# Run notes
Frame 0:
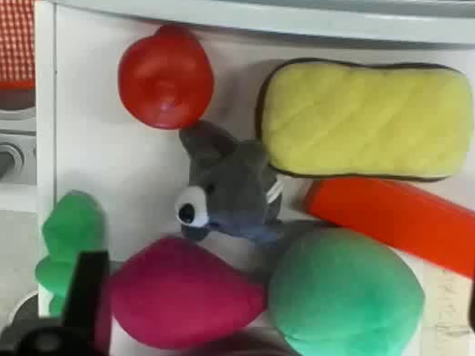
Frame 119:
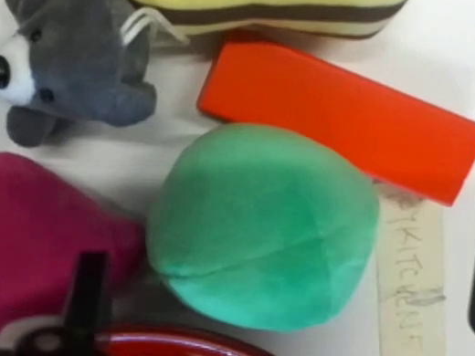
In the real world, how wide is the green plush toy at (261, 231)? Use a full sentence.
The physical width of the green plush toy at (261, 231) comes out to 6.2 cm.
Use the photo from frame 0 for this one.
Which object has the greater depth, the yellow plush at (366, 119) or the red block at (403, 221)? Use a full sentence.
Of the yellow plush at (366, 119) and the red block at (403, 221), the more remote from the camera is the red block.
